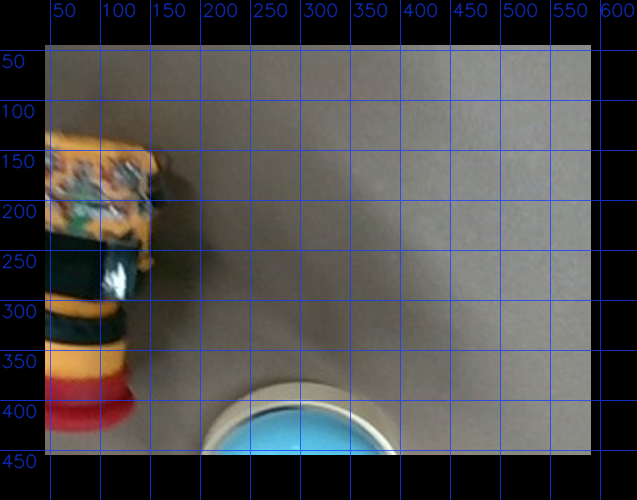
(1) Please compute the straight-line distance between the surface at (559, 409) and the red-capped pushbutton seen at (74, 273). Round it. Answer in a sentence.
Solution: Taking depth into account, the surface at (559, 409) and the red-capped pushbutton seen at (74, 273) are 15 centimetres apart.
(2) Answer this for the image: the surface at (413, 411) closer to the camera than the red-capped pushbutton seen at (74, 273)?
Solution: no
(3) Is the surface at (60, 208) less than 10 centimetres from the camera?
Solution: no
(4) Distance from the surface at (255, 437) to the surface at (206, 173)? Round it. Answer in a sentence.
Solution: The 3D distance between the surface at (206, 173) and the surface at (255, 437) comes to 8 centimetres.
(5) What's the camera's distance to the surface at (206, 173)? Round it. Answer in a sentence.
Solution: The scene depth at the surface at (206, 173) is 22 centimetres.
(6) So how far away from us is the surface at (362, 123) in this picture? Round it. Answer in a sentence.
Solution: The range from the camera to the surface at (362, 123) is 22 centimetres.
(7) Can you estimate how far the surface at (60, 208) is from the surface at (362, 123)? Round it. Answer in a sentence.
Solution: As the crow flies, the surface at (362, 123) to the surface at (60, 208) is 8 centimetres.
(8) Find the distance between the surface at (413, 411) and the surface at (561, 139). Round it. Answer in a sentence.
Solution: Taking depth into account, the surface at (413, 411) and the surface at (561, 139) are 9 centimetres apart.
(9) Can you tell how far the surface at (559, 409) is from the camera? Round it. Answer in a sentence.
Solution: The camera sees the surface at (559, 409) at a depth of 24 centimetres.
